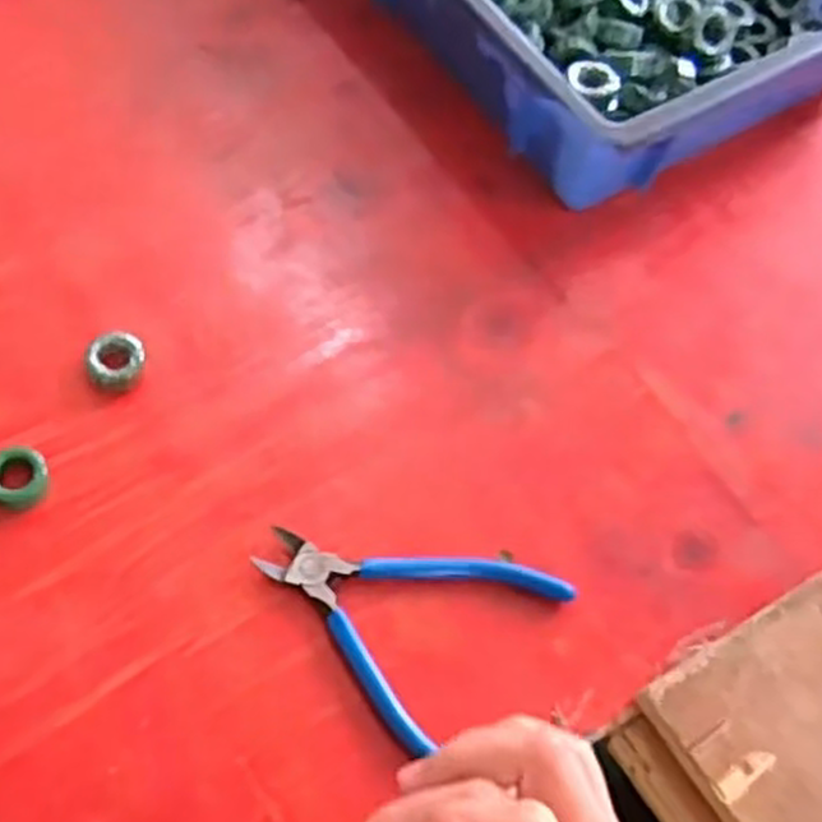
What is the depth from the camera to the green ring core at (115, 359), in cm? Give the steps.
Edges: (115, 330), (115, 394)
Real size across the line of sight ≈ 3.4 cm
Size in pixels = 394 − 330 = 64 px
Focal length ≈ 980 px
Depth = focal length × real size / size in pixels = 980 × 3.4 / 64 = 52.1 cm
